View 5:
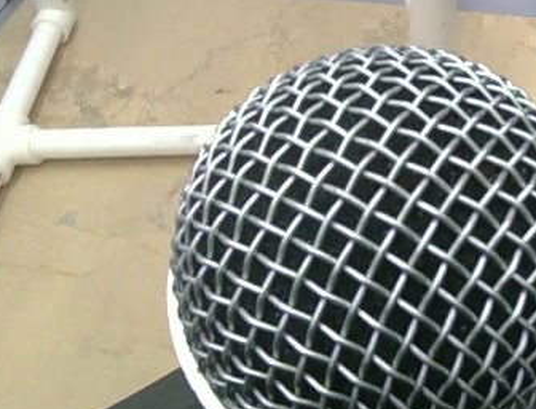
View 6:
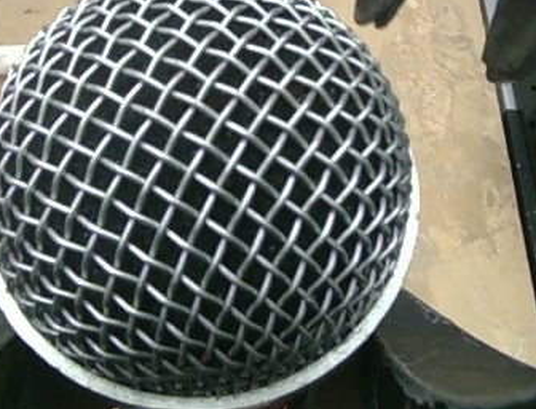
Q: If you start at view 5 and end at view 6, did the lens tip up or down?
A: Down.
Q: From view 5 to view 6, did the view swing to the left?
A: No.
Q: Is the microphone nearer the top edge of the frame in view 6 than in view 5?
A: Yes.
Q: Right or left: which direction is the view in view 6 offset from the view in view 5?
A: Right.
